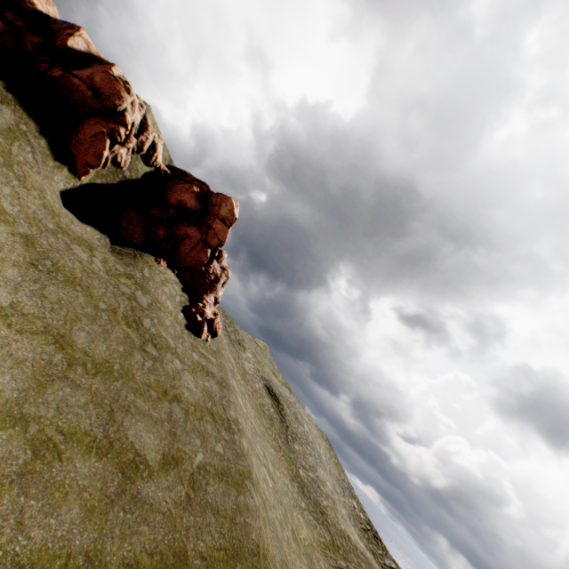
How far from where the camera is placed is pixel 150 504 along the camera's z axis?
32.6 ft

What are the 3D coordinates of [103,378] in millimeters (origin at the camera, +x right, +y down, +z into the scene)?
(-7318, 3794, 11508)

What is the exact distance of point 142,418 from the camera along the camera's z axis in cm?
1197

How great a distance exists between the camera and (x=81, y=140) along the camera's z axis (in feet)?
53.1

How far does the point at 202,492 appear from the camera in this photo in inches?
474

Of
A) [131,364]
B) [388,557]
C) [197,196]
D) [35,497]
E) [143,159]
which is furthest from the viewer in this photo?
[388,557]

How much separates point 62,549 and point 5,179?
13.4 metres

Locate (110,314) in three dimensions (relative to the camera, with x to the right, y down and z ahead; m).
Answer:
(-8.52, 1.46, 13.95)

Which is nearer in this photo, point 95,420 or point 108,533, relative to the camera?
point 108,533

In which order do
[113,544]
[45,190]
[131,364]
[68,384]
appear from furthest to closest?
[45,190] > [131,364] > [68,384] > [113,544]

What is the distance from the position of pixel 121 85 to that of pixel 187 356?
55.2ft

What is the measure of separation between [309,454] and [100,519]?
33.1 metres

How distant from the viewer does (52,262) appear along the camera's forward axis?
40.2 feet

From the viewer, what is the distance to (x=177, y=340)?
706 inches

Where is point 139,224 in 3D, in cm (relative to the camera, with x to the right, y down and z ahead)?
(-1048, -433, 2052)

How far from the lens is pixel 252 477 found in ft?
50.9

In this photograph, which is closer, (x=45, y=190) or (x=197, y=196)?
(x=45, y=190)

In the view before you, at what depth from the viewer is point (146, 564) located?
8.66 m

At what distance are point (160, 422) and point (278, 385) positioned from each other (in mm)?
40088

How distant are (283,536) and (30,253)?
64.4 feet

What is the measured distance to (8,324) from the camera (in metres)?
9.18

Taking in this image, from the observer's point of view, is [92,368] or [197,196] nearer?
[92,368]

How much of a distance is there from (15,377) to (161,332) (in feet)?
26.6
